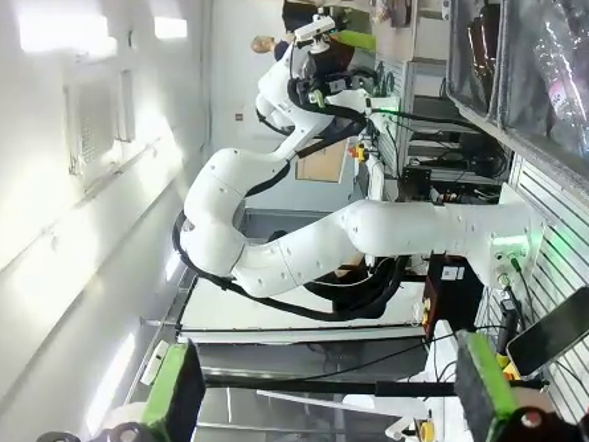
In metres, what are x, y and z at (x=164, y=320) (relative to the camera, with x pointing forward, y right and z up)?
(3.758, -1.066, -0.815)

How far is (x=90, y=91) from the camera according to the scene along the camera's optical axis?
2804mm

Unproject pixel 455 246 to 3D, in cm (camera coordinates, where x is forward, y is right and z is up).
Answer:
(96.4, 33.9, -5.5)

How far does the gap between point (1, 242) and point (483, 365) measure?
251.3 centimetres

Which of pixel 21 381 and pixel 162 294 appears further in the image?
pixel 162 294

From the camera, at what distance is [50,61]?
2.345m

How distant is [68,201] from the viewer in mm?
2680

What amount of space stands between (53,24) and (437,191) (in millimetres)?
2320

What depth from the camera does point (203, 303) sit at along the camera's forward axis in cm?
369.5

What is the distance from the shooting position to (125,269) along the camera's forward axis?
135.03 inches

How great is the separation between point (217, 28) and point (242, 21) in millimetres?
284

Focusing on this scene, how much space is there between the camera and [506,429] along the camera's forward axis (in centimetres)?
9.2

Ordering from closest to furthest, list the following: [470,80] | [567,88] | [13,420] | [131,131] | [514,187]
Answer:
[567,88] → [470,80] → [514,187] → [13,420] → [131,131]

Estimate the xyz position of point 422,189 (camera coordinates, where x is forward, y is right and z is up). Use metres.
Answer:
(2.407, 0.663, 0.161)

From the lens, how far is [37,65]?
7.354ft

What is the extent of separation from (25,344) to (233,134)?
11.461 feet

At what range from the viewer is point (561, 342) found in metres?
0.595

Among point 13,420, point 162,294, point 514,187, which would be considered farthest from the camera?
point 162,294

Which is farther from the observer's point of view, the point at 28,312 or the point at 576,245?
the point at 28,312

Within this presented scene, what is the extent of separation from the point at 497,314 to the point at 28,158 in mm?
2331

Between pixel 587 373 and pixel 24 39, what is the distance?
267.0 centimetres

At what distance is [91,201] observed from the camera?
115.39 inches

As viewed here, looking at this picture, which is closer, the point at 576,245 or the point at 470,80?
the point at 576,245
